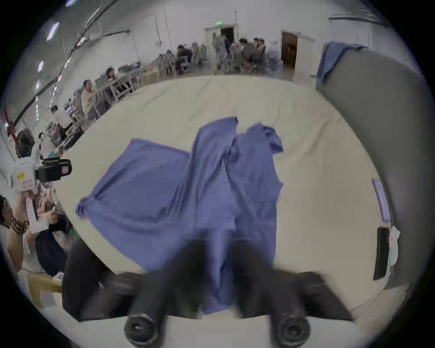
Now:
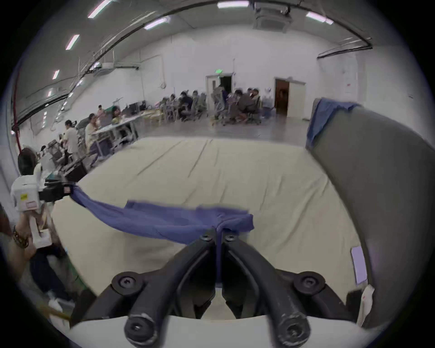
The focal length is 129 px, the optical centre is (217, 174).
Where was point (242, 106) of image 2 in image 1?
[246, 54]
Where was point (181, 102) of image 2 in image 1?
[180, 56]
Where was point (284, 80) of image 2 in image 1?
[292, 34]
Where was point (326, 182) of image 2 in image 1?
[339, 117]
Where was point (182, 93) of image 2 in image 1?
[180, 47]
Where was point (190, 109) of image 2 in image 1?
[190, 61]
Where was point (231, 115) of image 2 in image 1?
[235, 64]
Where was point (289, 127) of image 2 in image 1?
[297, 80]
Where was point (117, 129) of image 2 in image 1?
[114, 86]
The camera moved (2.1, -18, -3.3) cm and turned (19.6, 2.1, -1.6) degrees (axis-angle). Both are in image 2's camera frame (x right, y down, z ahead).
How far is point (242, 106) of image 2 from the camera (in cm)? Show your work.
In image 1: (246, 54)
Lens distortion: too large to triangulate
Depth by eye ≈ 356.3 cm
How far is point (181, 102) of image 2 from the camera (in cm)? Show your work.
In image 1: (180, 56)
Lens distortion: too large to triangulate
Depth by eye ≈ 422.7 cm
